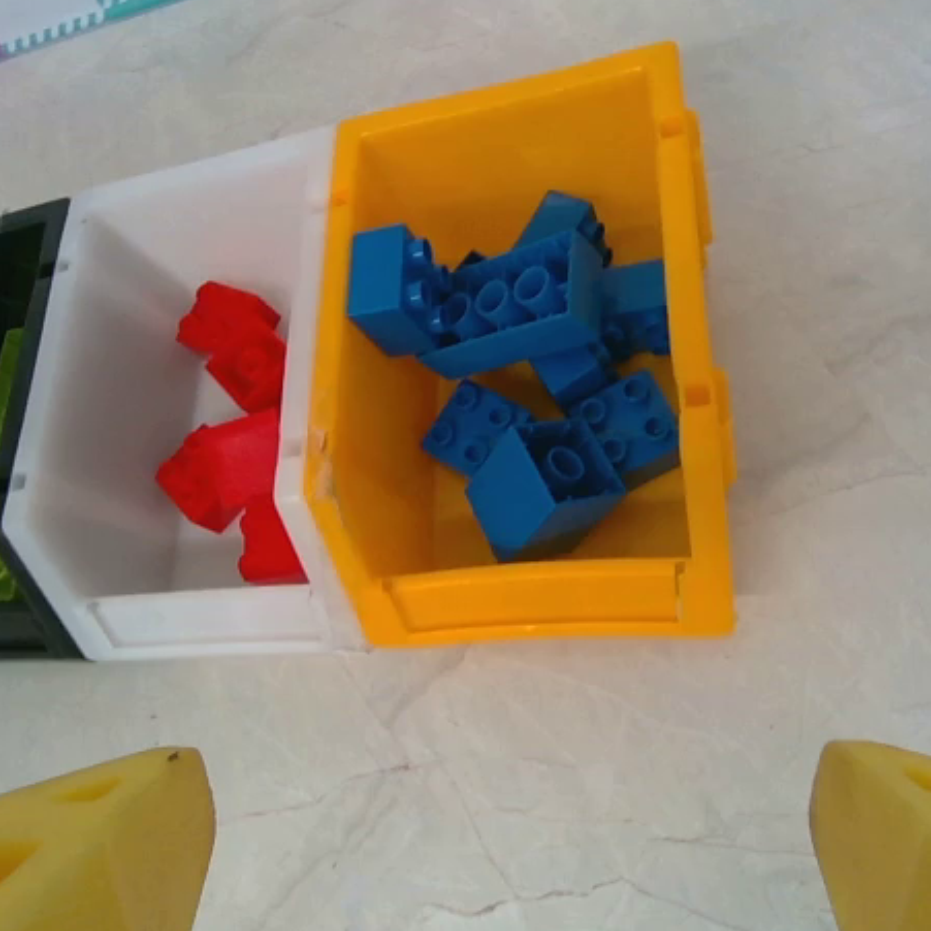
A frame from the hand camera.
* **the white bin located at (155, 217) sideways distance from gripper:** 5.5 inches left
* **the orange bin located at (525, 599) sideways distance from gripper:** 0.3 inches right
* **the white bin located at (155, 217) vertical offset from gripper line, end-effector frame:** 1.0 inches up
* **the orange bin located at (525, 599) depth along approach from fingertips:** 5.6 inches
